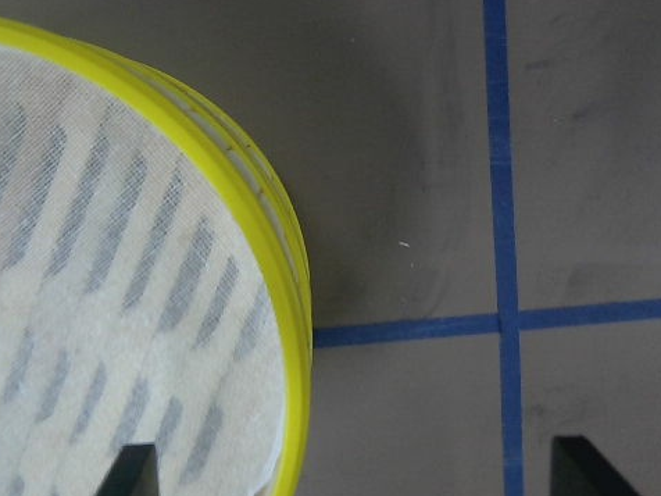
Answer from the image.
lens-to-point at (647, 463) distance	13.1 inches
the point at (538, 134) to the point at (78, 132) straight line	7.9 inches
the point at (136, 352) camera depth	8.7 inches
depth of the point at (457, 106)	11.5 inches
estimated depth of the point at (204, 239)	8.4 inches
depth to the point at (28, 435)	8.9 inches
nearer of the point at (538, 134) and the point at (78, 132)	The point at (78, 132)
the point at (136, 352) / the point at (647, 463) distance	10.3 inches
